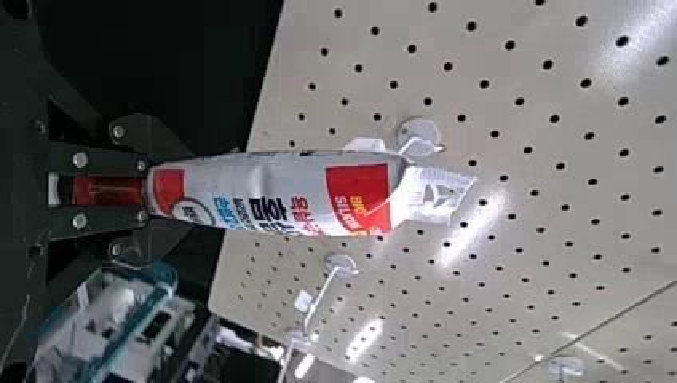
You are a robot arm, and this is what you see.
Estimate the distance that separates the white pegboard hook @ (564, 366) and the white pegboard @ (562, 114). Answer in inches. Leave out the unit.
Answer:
12
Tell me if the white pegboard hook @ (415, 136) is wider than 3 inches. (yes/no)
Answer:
no
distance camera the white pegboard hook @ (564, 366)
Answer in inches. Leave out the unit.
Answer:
15
